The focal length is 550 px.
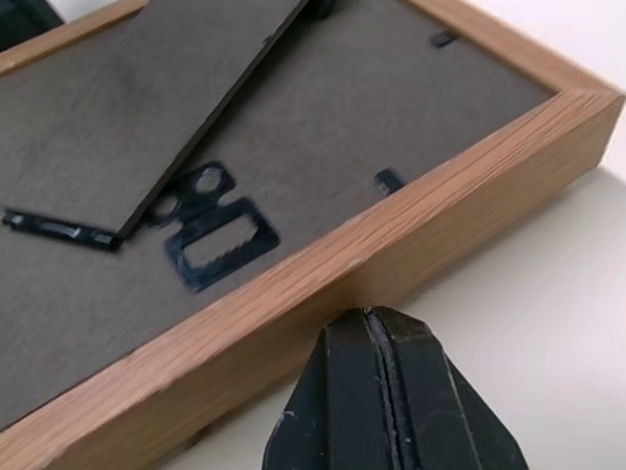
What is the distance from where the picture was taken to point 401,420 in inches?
2.48

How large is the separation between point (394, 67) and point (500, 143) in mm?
38

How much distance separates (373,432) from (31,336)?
6.8cm

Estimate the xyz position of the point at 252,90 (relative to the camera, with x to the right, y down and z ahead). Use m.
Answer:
(-0.014, -0.035, 0.135)

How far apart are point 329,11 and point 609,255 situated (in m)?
0.088

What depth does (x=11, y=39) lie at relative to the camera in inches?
6.43

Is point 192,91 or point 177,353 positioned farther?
point 192,91

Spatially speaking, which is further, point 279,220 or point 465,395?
point 279,220

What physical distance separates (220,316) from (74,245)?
0.139ft

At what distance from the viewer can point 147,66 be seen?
0.133 meters

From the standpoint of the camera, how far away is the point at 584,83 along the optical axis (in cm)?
11.4

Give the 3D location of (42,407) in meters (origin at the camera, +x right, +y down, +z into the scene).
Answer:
(-0.042, 0.027, 0.084)

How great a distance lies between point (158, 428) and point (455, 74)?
9.6 cm

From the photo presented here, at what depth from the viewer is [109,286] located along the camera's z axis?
0.104 metres

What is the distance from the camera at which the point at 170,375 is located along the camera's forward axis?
8.3 cm

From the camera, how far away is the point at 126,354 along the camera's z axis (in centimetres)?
9.0

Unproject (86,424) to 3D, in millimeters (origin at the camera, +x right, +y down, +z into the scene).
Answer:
(-34, 28, 80)

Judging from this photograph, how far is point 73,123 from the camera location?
0.135 metres

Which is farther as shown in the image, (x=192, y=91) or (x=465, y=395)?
(x=192, y=91)

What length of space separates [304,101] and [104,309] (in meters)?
0.066

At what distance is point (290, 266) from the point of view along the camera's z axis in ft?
0.307
